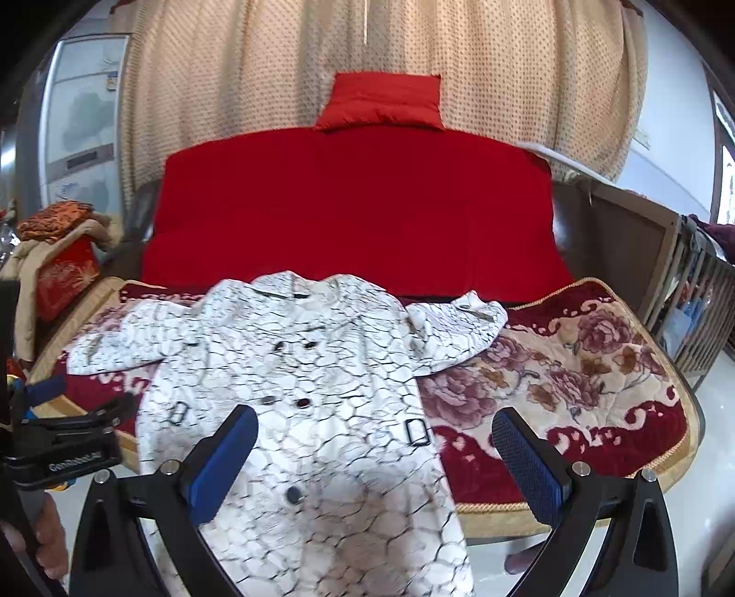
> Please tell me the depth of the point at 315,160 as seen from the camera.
30.1 inches.
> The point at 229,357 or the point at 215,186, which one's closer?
The point at 229,357.
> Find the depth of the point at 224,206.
30.5 inches.
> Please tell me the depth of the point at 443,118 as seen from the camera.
35.1 inches.
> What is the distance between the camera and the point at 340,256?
29.6 inches.
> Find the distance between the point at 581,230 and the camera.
31.6 inches.
